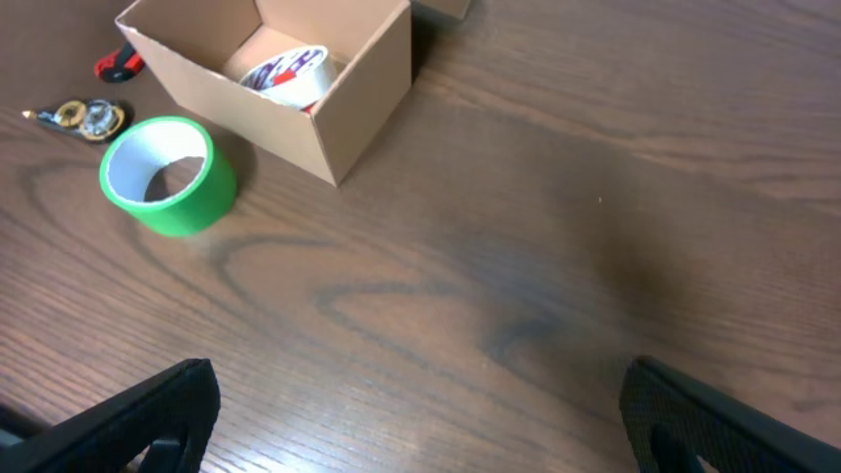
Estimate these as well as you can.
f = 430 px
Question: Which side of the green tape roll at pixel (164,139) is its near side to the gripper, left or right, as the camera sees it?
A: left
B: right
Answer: B

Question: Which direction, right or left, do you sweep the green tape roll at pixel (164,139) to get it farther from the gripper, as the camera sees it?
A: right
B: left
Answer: B

